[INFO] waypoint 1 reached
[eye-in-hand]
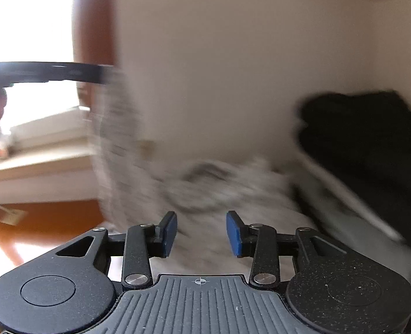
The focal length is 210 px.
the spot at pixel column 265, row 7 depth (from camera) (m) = 0.315
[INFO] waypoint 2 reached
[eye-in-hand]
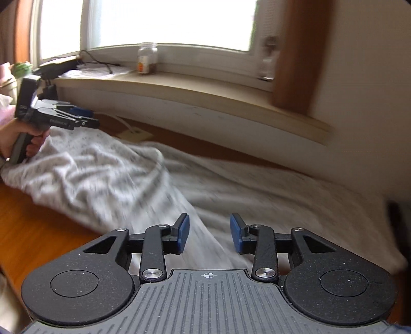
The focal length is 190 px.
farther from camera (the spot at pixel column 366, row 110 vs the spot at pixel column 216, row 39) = spot at pixel column 216, row 39
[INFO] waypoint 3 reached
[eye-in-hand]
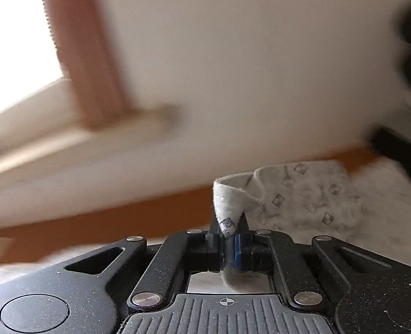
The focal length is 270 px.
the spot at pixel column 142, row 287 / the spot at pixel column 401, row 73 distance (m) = 0.358
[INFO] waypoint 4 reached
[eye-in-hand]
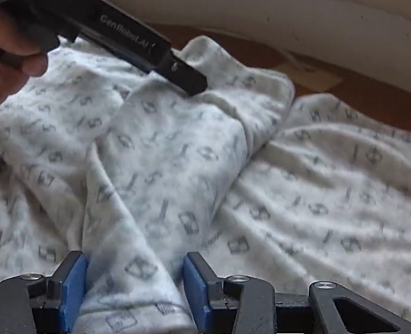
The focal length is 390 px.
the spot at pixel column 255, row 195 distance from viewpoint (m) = 0.230
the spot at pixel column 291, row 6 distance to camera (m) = 0.439
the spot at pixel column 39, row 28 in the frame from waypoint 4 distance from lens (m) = 0.229
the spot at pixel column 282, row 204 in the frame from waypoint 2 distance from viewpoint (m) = 0.259
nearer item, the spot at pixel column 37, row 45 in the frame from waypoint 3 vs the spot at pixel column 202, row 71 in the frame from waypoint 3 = spot at pixel column 202, row 71 in the frame from waypoint 3
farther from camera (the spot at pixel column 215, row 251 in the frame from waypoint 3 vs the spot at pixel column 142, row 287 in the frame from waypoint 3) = spot at pixel column 215, row 251 in the frame from waypoint 3
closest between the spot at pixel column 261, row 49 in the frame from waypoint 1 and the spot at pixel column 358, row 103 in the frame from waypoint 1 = spot at pixel column 358, row 103 in the frame from waypoint 1
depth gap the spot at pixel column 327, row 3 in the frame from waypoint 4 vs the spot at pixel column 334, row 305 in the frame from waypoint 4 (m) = 0.297
